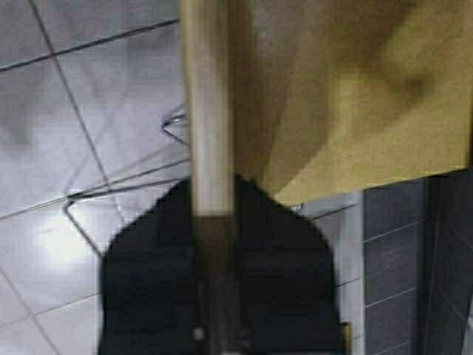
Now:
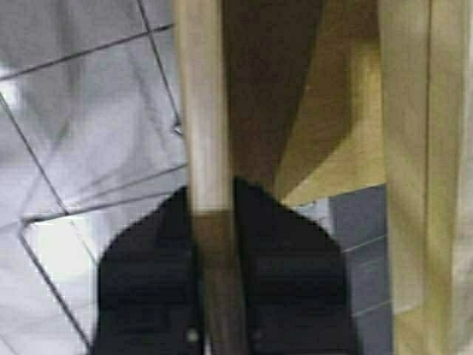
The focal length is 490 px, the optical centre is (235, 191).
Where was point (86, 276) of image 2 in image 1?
hidden
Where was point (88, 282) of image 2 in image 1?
hidden
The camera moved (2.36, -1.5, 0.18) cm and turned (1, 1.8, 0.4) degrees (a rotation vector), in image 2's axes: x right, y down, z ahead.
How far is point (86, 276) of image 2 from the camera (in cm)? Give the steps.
In image 1: hidden, so can't triangulate
Estimated depth ≈ 103.8 cm
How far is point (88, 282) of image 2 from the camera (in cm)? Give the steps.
In image 1: hidden, so can't triangulate
Estimated depth ≈ 104.9 cm
